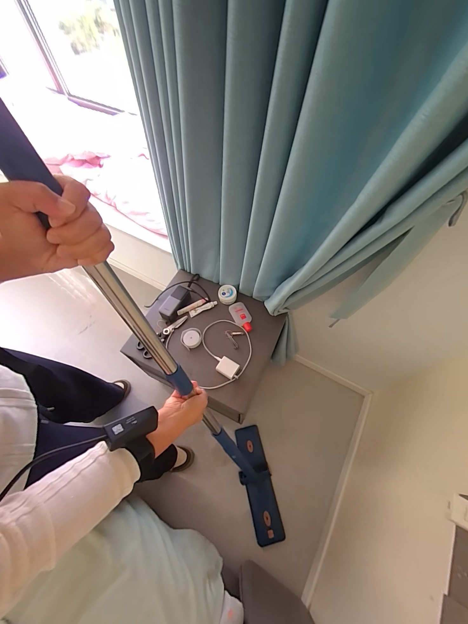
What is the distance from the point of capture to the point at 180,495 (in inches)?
47.54

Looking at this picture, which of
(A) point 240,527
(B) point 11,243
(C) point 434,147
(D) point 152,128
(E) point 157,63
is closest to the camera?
(B) point 11,243

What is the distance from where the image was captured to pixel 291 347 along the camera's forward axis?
3.649ft

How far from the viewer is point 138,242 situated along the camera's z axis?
1118 millimetres

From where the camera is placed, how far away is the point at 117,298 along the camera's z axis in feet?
1.007

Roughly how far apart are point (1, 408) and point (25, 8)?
2.168m

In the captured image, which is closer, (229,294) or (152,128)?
(152,128)

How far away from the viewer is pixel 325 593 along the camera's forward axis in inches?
32.06

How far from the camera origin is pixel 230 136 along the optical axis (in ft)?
1.733

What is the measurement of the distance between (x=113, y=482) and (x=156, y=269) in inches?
42.75

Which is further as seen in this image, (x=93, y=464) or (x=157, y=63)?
(x=157, y=63)

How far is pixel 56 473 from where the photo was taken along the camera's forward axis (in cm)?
30.3

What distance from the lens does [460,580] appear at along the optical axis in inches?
17.37

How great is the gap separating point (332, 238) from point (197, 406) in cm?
39.8

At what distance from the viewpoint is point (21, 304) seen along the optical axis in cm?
128.4

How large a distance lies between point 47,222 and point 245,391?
2.335 feet

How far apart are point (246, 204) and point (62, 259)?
1.739ft

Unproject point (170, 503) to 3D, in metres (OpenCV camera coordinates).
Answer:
(-0.282, 0.857, 1.136)

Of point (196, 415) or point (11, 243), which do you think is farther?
point (196, 415)

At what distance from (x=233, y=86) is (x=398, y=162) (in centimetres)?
29.6

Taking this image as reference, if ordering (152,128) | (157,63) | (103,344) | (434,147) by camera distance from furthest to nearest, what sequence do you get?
1. (103,344)
2. (152,128)
3. (157,63)
4. (434,147)

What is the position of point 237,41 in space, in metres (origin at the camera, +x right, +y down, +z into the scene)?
(0.005, -0.367, 0.344)

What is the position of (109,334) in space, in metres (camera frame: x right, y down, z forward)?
(-0.692, 0.124, 1.408)
